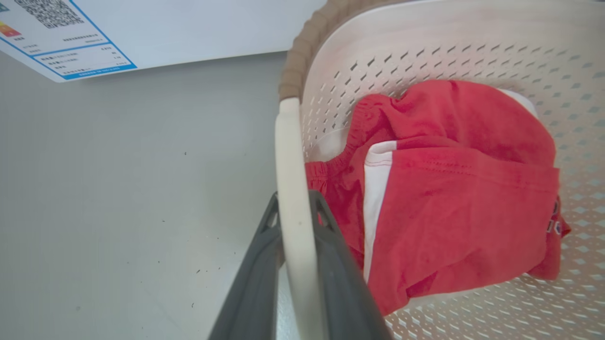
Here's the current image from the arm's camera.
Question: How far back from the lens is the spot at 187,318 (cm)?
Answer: 20.4 centimetres

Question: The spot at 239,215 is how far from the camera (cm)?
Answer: 21.7 centimetres

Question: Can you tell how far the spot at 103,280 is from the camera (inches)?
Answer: 8.4 inches

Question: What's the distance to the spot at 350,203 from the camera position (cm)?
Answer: 17.6 centimetres

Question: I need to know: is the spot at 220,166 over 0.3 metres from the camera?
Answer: nope

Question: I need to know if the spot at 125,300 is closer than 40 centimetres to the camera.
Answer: yep

